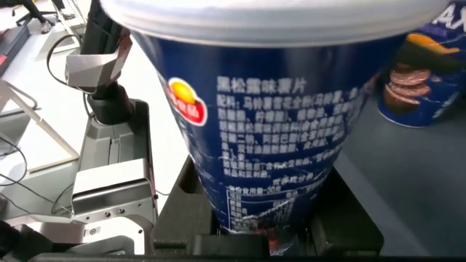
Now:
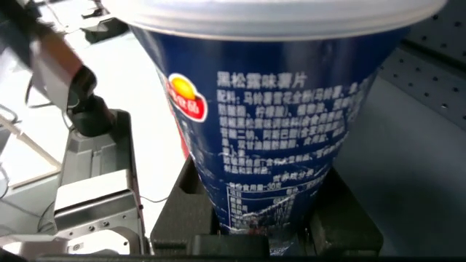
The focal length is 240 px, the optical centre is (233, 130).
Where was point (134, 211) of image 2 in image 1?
[149, 200]
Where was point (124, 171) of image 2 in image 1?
[141, 160]
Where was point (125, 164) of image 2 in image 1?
[142, 154]
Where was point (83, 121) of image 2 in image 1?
[103, 108]
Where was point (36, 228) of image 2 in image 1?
[51, 213]
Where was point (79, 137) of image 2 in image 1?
[99, 124]
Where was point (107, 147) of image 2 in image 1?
[125, 136]
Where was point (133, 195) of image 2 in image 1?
[149, 184]
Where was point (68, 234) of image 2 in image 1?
[85, 218]
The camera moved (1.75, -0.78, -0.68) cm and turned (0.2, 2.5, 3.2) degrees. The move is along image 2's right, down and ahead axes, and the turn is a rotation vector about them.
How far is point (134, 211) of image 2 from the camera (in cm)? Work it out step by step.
Same point in image 1: (149, 200)
Lens distortion: small
Corrected for the turn = (149, 200) rotated by (-0.2, -2.5, -3.2) degrees = (141, 207)
Shift in x = 141 - 134 = 7 px, too small to triangulate
Depth ≈ 45.3 cm
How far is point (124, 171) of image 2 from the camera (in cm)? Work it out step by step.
Same point in image 1: (141, 160)
Lens distortion: small
Corrected for the turn = (141, 160) rotated by (-0.2, -2.5, -3.2) degrees = (131, 167)
Shift in x = 131 - 124 = 7 px, too small to triangulate
Depth ≈ 47.9 cm
